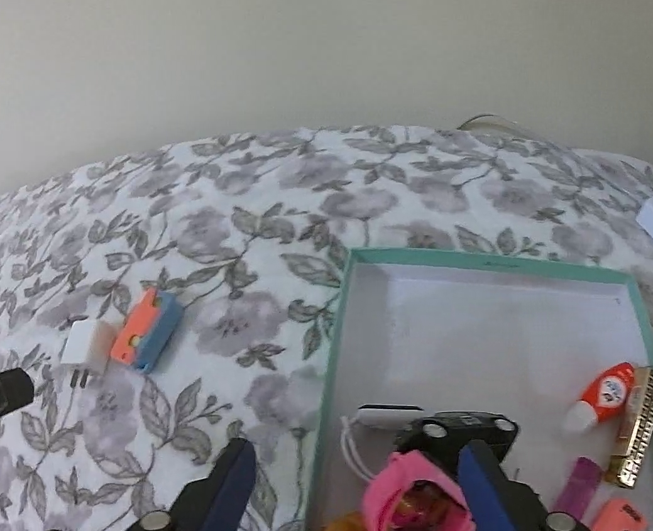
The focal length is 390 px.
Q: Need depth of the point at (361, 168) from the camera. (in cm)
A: 40.8
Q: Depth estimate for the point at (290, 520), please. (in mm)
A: 193
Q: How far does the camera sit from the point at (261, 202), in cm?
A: 39.1
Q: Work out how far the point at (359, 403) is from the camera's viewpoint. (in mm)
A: 235
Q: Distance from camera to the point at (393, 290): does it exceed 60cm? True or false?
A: False
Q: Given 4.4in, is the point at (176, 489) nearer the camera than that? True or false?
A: False
